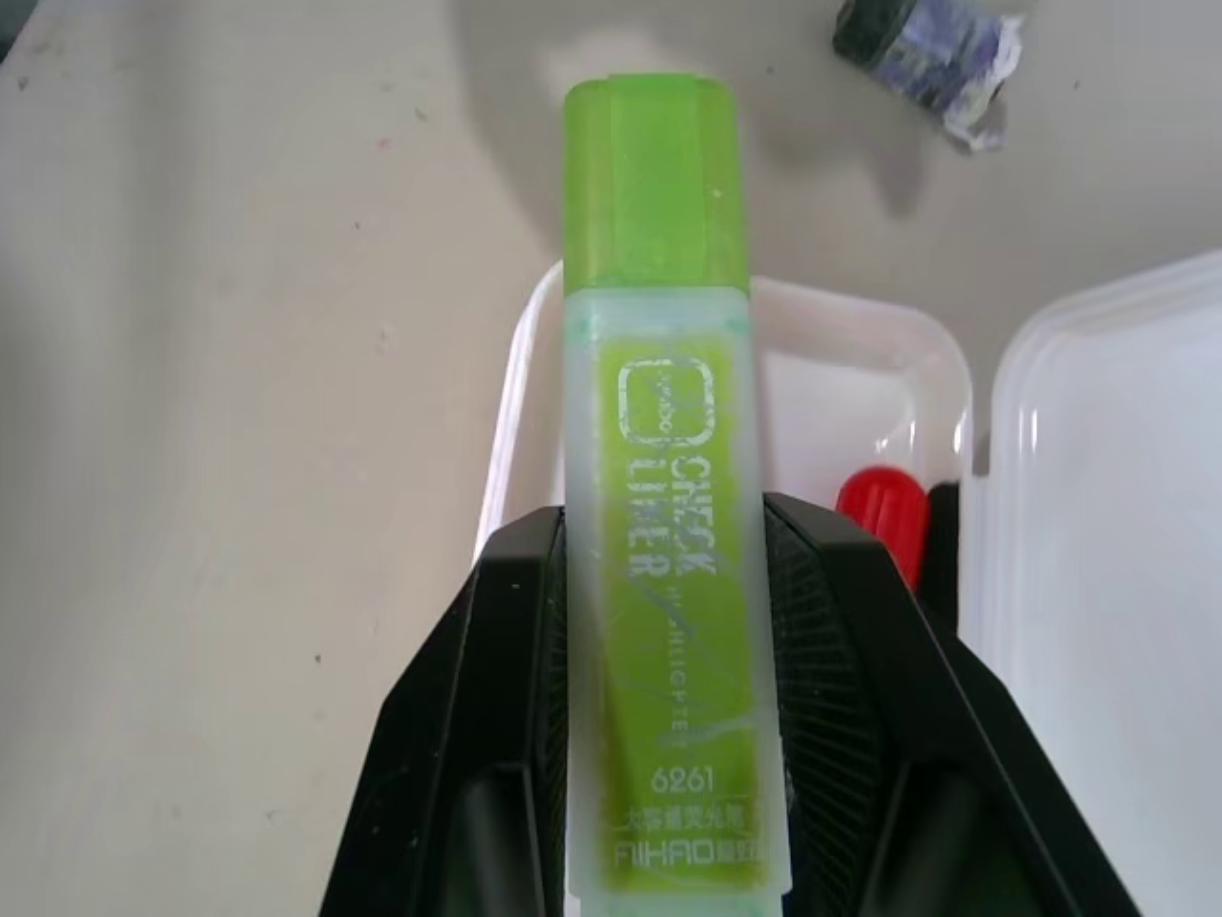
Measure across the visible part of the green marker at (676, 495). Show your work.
Actual size ≈ 2.3 cm
Endpoints: (568, 497), (760, 495)
Apparent size = √((760 - 568)² + (497 - 495)²) = 192 px
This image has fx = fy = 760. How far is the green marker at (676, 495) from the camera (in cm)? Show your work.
Distance = focal length × actual size / apparent size = 760 × 2.3 / 192 = 9.1 cm
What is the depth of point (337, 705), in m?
0.135
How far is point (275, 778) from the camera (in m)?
0.131
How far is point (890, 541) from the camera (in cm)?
14.4
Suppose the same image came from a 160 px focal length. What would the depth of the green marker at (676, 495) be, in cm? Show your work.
Distance = focal length × actual size / apparent size = 160 × 2.3 / 192 = 1.9 cm
